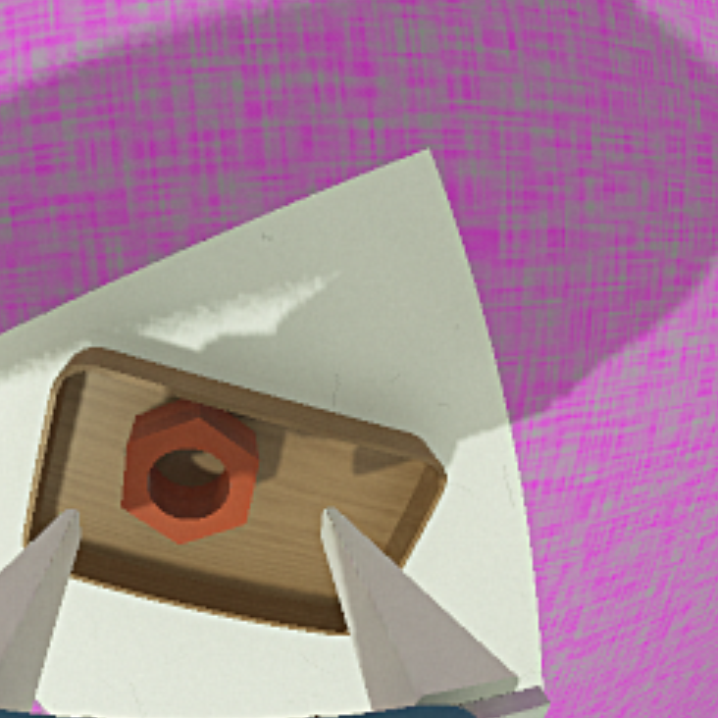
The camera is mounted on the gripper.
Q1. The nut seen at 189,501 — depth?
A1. ~17 cm

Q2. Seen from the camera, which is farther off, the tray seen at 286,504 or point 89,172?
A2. The tray seen at 286,504

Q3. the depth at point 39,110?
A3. ~13 cm

